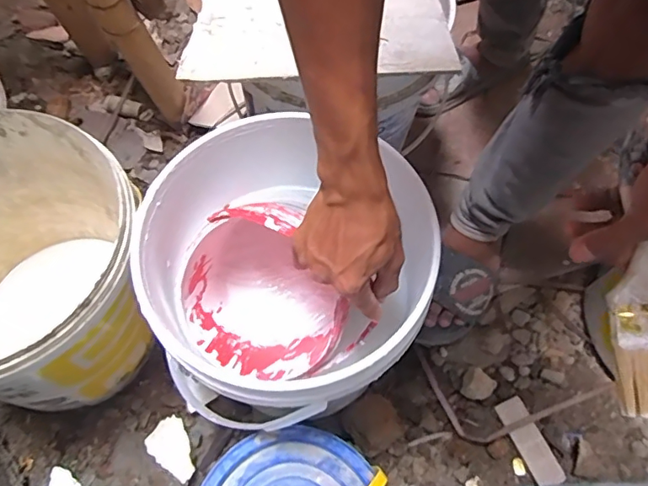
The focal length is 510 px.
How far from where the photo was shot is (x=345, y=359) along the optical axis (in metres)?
0.543

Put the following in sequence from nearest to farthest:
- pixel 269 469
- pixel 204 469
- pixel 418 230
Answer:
pixel 418 230
pixel 269 469
pixel 204 469

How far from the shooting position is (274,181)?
2.218 feet

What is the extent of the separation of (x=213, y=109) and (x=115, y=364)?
0.530m

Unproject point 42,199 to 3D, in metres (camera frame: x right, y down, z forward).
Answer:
(-0.421, -0.067, 0.746)

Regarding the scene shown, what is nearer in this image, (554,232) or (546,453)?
(546,453)

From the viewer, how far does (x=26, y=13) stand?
3.730 feet

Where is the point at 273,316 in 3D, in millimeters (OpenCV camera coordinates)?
(-65, 90, 662)

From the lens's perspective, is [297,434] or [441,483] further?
[441,483]

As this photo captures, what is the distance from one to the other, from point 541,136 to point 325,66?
363 millimetres

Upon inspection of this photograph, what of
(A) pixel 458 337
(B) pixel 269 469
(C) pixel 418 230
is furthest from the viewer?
(A) pixel 458 337

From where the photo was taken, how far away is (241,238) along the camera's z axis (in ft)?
2.217

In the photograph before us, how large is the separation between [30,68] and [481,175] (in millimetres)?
1020

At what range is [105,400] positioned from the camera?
2.636 feet

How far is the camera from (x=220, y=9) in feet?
1.960

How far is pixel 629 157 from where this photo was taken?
0.390 meters

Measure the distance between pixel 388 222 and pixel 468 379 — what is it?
0.452 metres

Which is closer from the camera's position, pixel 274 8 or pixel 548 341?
pixel 274 8

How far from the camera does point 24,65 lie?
3.645ft

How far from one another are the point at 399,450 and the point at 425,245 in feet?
1.188

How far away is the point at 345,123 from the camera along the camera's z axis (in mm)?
373

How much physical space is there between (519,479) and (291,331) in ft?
1.232

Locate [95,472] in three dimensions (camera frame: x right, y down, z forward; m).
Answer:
(-0.318, 0.315, 0.734)
